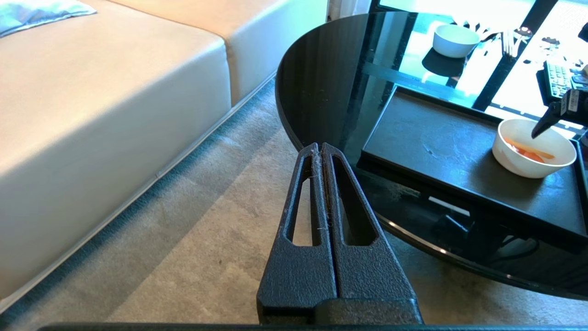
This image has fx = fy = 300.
(1) In the actual world, the spot at (514,234) is how far from the spot at (538,101) (cm)? Format: JSON
Solution: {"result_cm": 43.1}
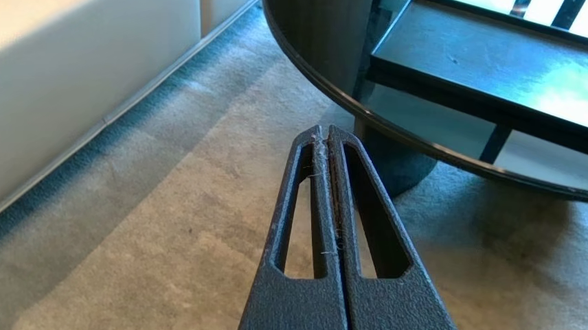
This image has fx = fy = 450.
(2) In the actual world, the spot at (244,160) is how far from the spot at (181,241) (cm)? Format: JSON
Solution: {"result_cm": 27.0}
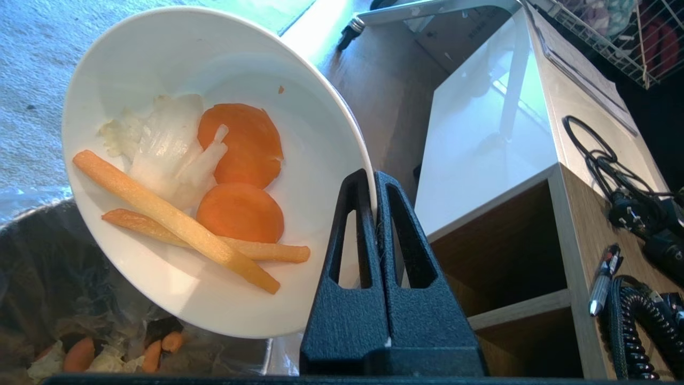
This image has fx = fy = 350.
(3) In the actual world, the spot at (665,206) is how far from the spot at (262,282) (cm)? Format: JSON
Solution: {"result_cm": 55.6}
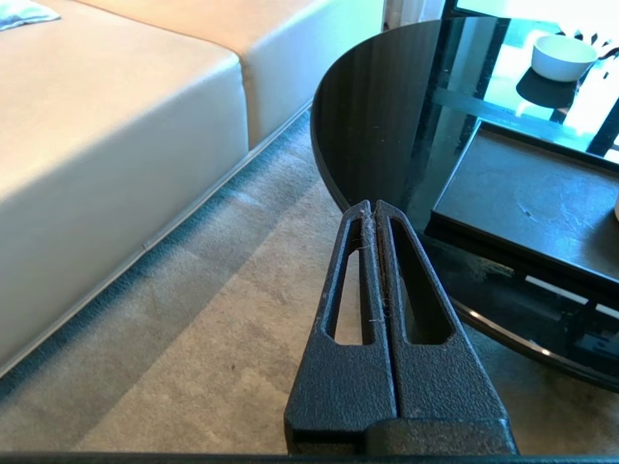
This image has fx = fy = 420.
(4) In the actual world, the spot at (250,148) is how far from the spot at (458,213) (cm)? Format: JSON
Solution: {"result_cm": 72.5}
